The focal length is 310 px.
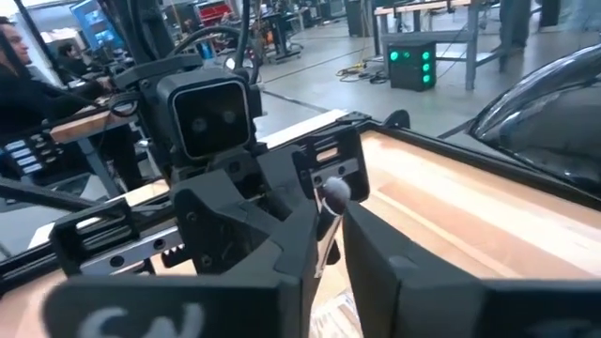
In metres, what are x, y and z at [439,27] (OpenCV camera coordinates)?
(1.548, -1.559, 3.337)

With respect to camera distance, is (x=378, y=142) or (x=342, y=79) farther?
(x=342, y=79)

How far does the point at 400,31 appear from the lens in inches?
137.45

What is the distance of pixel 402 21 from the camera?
3408mm

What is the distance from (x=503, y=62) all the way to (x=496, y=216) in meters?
3.929

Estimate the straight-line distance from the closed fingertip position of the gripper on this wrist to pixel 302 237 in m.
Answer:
0.034

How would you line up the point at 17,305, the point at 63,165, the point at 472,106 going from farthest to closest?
1. the point at 472,106
2. the point at 63,165
3. the point at 17,305

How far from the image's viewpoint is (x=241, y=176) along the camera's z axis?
0.603 feet

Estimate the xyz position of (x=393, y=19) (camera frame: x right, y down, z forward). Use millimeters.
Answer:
(1095, -1728, 3494)

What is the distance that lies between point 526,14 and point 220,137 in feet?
14.313

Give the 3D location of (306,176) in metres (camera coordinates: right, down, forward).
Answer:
(0.004, 0.005, 0.182)

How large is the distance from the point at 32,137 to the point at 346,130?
6.102ft

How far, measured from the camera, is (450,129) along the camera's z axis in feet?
7.790

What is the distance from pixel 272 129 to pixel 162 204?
97.09 inches

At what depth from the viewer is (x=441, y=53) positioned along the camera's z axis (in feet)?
11.505

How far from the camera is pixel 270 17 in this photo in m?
5.081

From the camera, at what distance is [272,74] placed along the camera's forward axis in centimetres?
477.4

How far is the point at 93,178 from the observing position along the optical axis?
1703 millimetres

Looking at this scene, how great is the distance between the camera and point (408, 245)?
7.2 centimetres

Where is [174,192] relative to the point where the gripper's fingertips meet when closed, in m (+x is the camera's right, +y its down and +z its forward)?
(-0.073, -0.007, 0.041)

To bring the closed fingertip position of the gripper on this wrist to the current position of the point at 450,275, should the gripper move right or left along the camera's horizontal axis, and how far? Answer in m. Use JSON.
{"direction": "right", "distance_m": 0.019}

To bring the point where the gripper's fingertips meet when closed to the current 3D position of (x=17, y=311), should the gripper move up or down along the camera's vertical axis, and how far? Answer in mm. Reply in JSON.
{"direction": "down", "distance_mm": 180}

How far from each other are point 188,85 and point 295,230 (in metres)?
0.127

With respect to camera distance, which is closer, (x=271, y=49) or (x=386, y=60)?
(x=386, y=60)

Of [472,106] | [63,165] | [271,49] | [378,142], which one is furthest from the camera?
[271,49]

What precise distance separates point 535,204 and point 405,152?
8.91 inches

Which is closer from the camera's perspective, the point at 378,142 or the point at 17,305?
the point at 17,305
